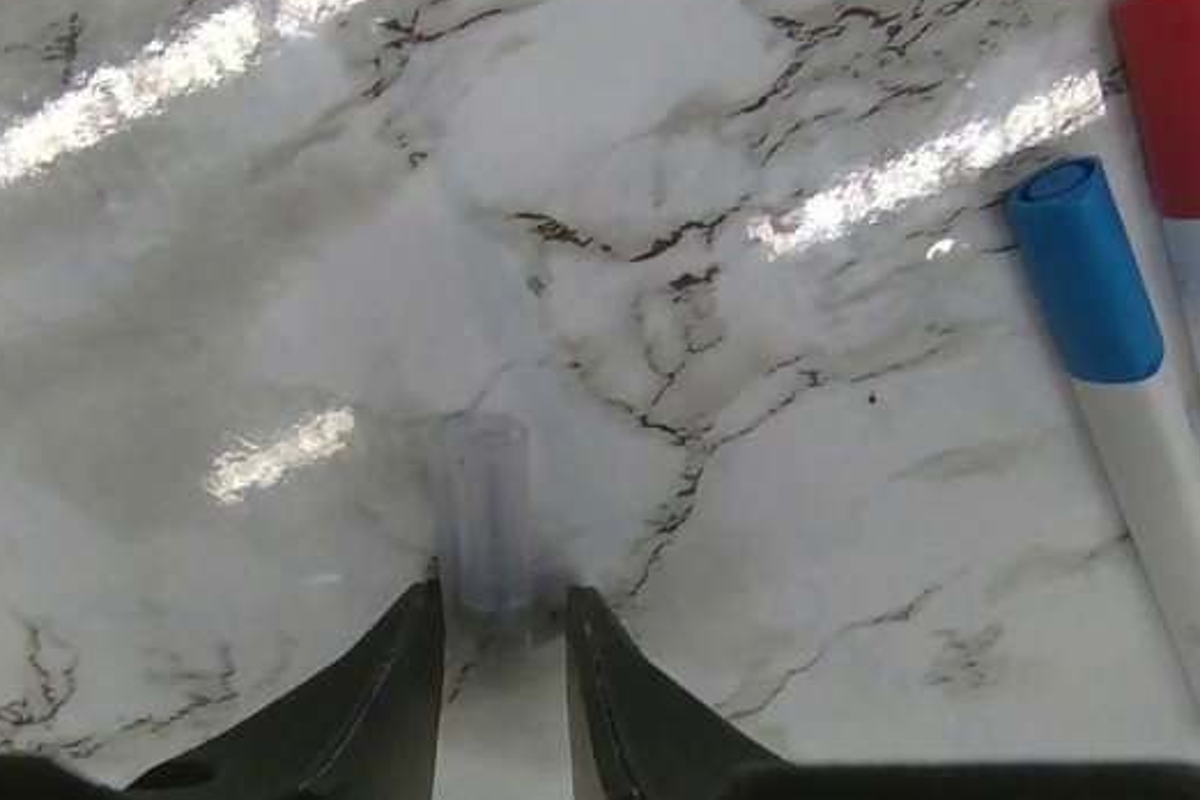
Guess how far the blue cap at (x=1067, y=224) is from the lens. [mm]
116

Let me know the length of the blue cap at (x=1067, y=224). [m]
0.03

